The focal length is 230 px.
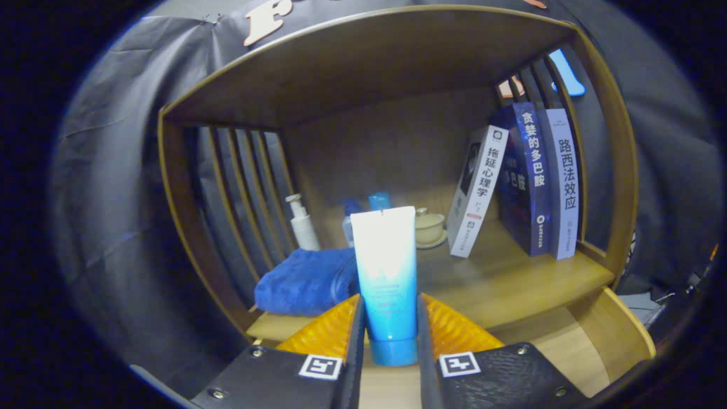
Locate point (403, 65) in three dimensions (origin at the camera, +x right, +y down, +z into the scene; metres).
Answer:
(0.052, -0.241, 0.283)

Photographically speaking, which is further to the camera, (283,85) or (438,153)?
(438,153)

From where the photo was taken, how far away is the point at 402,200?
1.709 ft

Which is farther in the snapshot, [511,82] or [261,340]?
[511,82]

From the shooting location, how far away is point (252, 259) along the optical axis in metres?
0.33

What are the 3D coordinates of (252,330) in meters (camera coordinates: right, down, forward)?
(-0.173, 0.209, 0.263)

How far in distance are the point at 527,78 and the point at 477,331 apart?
0.44 meters

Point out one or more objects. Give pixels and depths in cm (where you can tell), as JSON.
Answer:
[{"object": "blue bottle", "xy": [350, 221]}, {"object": "white pump bottle", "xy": [302, 225], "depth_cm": 45.6}, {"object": "tube", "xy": [386, 278], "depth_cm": 11.8}, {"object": "small lidded cup", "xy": [428, 227], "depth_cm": 41.4}, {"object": "countertop", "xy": [500, 284], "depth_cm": 25.7}, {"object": "folded blue towel", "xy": [302, 288], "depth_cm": 28.5}]

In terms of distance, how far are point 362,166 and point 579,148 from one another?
16.99 inches

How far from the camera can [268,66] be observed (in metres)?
0.21

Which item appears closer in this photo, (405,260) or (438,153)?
(405,260)

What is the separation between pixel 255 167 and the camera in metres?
0.41

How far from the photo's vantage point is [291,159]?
0.54 meters

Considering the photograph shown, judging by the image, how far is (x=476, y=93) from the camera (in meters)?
0.43

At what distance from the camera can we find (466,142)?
1.543ft

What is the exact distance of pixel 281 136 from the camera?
0.51 m

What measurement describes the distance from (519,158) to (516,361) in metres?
0.33

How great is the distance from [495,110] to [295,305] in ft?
1.95
